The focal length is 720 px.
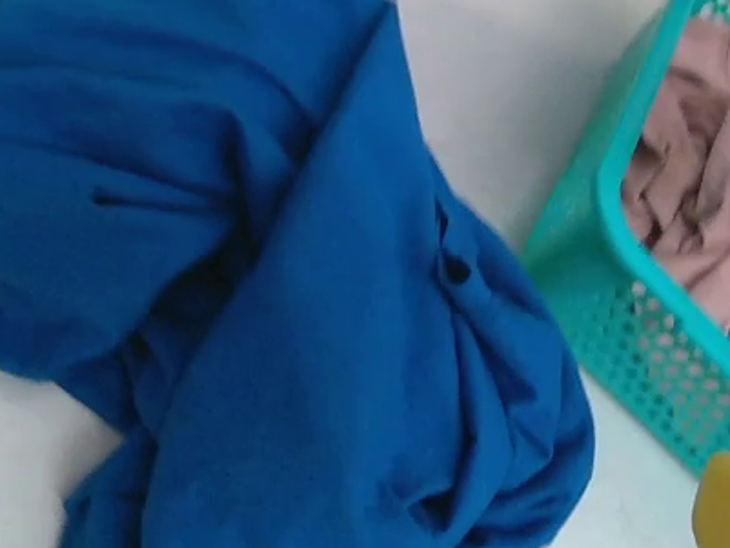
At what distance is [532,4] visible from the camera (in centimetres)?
50.9

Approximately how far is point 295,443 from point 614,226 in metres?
0.159

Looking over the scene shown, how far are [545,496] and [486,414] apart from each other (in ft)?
0.208

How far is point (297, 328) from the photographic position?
0.225 metres

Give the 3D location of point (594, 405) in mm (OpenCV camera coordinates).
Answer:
(123, 70, 399)

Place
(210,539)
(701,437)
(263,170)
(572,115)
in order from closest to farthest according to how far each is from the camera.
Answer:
(210,539) → (263,170) → (701,437) → (572,115)

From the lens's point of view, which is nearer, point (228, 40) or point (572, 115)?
point (228, 40)

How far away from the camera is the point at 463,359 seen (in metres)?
0.259

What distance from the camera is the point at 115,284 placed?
8.93 inches

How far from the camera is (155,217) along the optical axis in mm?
227

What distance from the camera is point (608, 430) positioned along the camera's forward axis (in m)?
0.398

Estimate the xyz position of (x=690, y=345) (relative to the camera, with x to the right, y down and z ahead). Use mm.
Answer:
(142, 31, 322)

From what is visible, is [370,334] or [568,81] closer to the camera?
[370,334]

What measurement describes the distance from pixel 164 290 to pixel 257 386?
0.062 meters

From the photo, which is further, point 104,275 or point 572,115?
point 572,115

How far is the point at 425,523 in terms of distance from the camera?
238mm

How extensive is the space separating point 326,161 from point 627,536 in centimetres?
26.3

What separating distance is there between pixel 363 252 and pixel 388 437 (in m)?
0.061

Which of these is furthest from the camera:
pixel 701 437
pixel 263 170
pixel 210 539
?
pixel 701 437

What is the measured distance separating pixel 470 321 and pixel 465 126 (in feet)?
0.647

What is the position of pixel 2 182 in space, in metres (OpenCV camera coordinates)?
(-0.111, -0.028, 0.211)

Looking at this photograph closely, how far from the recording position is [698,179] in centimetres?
45.2

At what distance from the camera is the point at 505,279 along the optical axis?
11.73 inches
